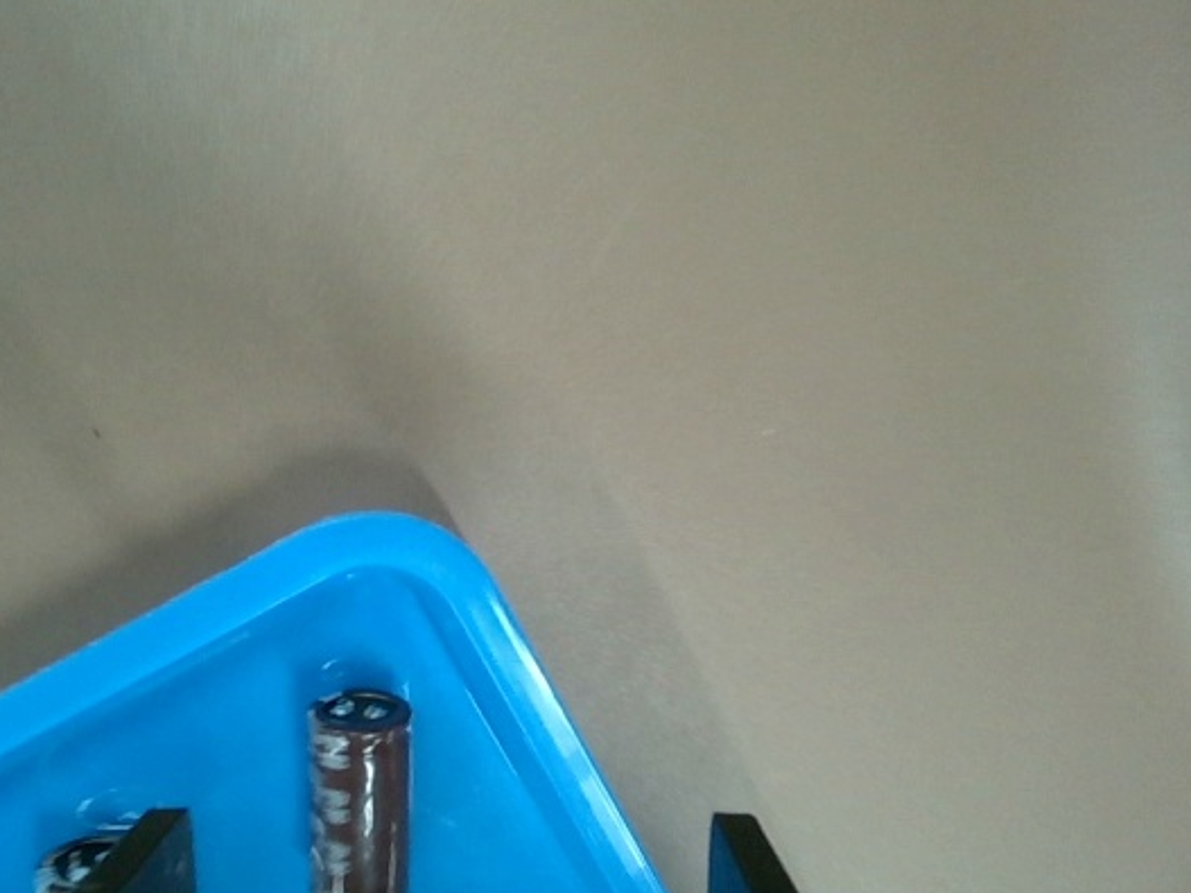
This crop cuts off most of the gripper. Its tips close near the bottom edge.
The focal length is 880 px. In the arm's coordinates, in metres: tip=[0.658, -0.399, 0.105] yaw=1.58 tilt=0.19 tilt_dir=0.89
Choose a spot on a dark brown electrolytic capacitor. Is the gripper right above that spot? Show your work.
Dark brown electrolytic capacitor: at (360, 724)
Going straight down, the gripper lands at: (422, 667)
Error right in the picture: about -0.019 m
Error up in the picture: about -0.009 m
Picture right, in the arm's axes = (cos(yaw), sin(yaw)) = (cos(1.58), sin(1.58)) = (-0.009, 1.000)
Picture up, in the arm's axes = (-sin(yaw), cos(yaw)) = (-1.000, -0.009)
Move = error right * picture right + error up * picture up = -0.019 * (-0.009, 1.000) + (-0.009) * (-1.000, -0.009) = (0.009, -0.019) m
Target = tip + move = (0.658, -0.399) + (0.009, -0.019) = (0.667, -0.418) m
Length of the move = sqrt(0.009^2 + (-0.019)^2) = 0.021 m
Lined up (within 0.02 m)? 0.021 >= 0.02, so no
